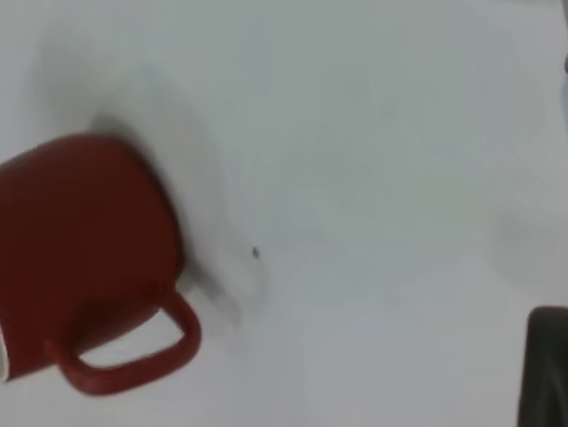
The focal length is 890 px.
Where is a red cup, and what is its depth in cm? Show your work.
Pixel: (55, 253)
Opposite edges: (17, 157), (115, 391)
Size in pixels = sqrt((115 - 17)**2 + (391 - 157)**2) = 254 px
Real size ~ 11.0 cm
Distance = focal length * real size / size in pixels = 890 * 11.0 / 254 = 38.5 cm
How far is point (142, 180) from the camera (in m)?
0.389
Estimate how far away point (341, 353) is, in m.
0.335
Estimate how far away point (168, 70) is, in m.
0.359
